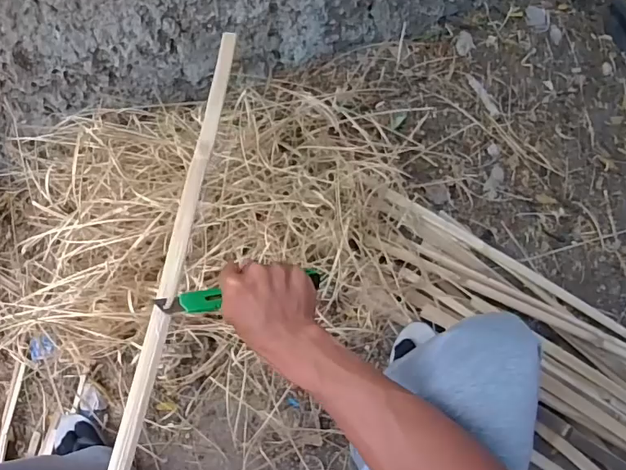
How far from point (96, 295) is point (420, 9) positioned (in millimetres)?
967

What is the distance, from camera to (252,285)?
0.460 metres

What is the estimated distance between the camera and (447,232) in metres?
0.977

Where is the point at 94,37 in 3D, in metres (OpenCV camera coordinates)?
(-0.393, -0.373, 0.828)

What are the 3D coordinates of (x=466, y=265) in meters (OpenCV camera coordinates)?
(0.293, 0.060, 0.922)

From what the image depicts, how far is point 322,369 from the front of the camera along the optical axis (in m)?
0.442

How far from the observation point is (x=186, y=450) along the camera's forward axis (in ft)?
2.681

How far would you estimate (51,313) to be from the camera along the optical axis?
30.86 inches

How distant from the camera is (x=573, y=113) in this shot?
1167 millimetres

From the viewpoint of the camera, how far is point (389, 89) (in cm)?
109.5

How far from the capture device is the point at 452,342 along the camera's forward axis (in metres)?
0.462

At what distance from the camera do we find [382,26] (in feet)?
3.699

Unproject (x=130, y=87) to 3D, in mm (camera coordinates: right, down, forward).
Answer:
(-369, -306, 966)
